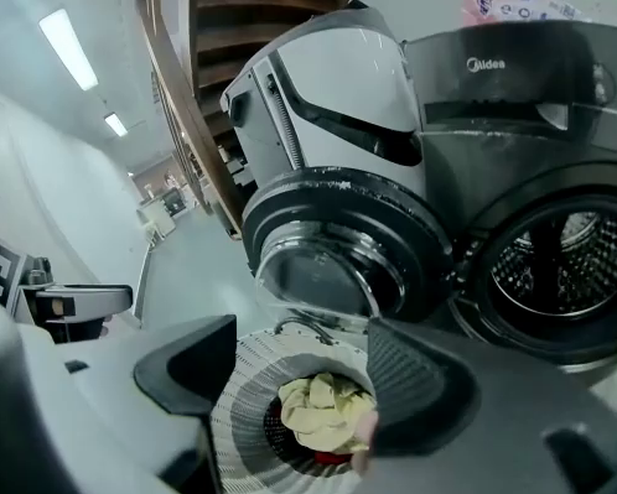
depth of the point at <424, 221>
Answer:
23.8 cm.
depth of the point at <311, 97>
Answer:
39.8 cm.
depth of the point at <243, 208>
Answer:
137.9 cm.
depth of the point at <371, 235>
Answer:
27.1 cm.
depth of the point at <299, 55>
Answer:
32.9 cm.
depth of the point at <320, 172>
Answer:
26.0 cm.
